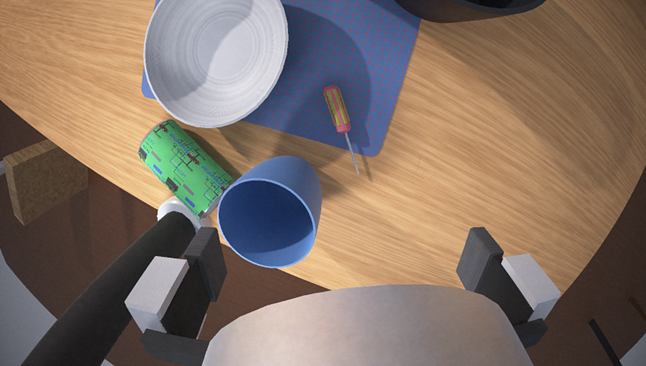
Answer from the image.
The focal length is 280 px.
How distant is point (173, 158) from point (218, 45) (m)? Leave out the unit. 0.142
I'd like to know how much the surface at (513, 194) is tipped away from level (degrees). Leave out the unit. 0
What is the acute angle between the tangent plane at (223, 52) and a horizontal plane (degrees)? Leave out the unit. 0
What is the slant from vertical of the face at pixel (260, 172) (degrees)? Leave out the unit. 1
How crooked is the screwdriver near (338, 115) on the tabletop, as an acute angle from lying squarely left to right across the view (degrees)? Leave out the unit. 71
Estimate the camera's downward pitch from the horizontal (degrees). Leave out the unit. 67
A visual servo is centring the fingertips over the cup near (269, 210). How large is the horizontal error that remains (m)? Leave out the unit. 0.094
